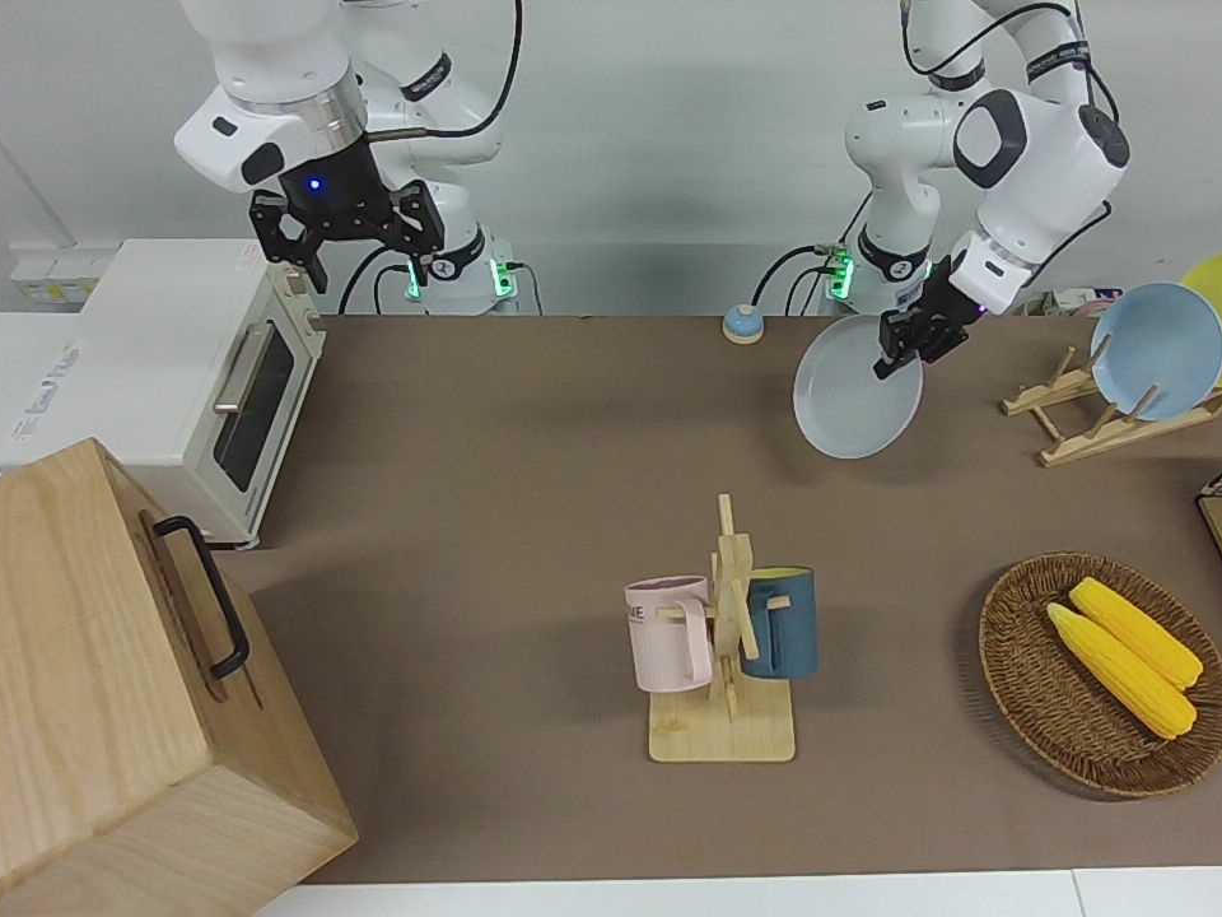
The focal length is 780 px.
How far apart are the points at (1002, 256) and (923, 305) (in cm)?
10.5
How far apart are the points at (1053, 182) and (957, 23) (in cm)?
46.6
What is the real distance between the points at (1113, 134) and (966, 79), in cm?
44.8
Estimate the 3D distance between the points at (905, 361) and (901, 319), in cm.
8.5
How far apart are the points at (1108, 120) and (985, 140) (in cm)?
11.0
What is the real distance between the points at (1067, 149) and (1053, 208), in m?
0.053
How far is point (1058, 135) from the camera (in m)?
0.742
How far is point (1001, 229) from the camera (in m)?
0.794
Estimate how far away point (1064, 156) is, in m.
0.736
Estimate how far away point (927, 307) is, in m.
0.881
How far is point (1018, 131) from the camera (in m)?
0.772
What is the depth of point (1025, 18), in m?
0.870
